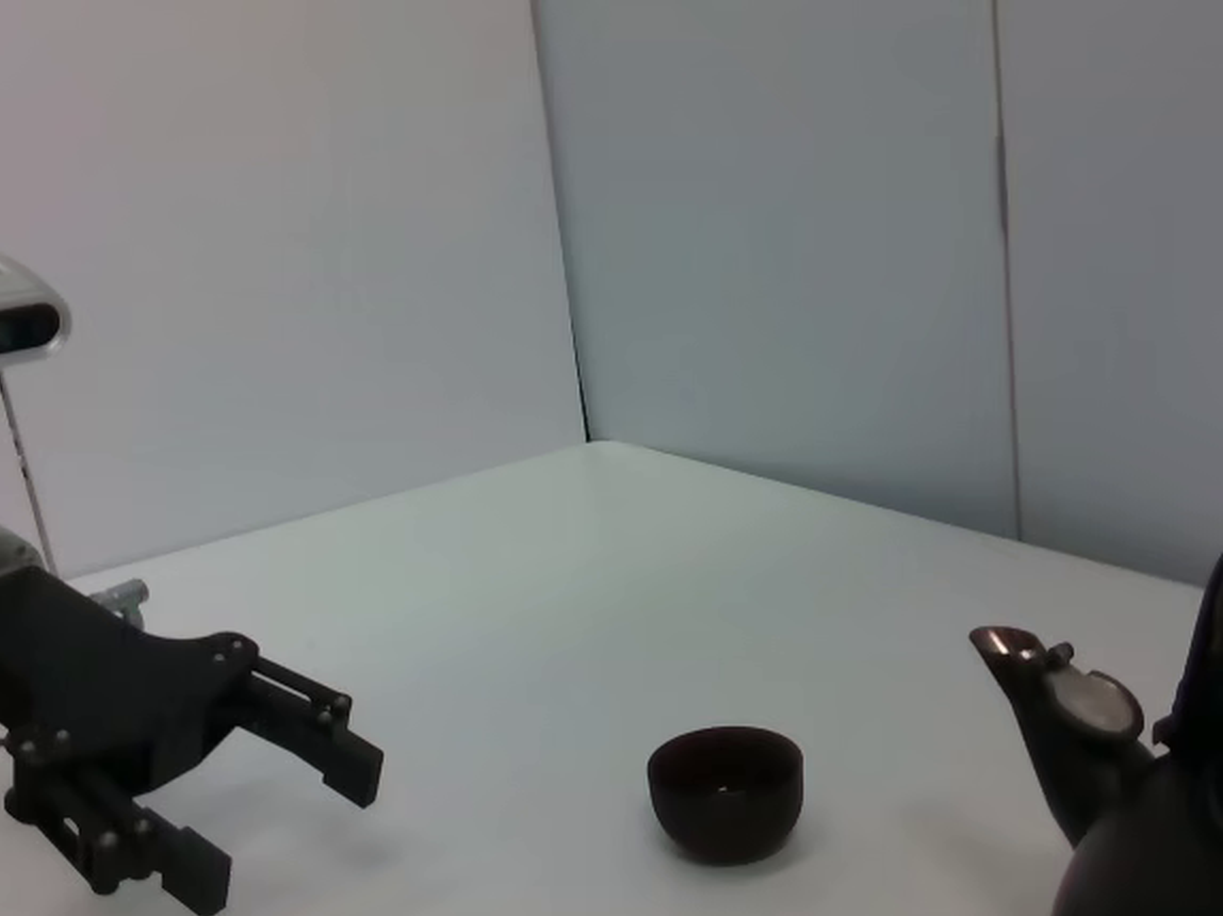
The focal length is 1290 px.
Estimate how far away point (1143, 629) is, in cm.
55.1
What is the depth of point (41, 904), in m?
0.450
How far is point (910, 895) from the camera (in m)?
0.390
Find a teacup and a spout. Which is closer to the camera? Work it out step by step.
Teacup: pixel (727, 795), depth: about 40.5 cm
Spout: pixel (1042, 687), depth: about 33.9 cm
Compare the depths: 33.9 < 40.5
Closer: spout
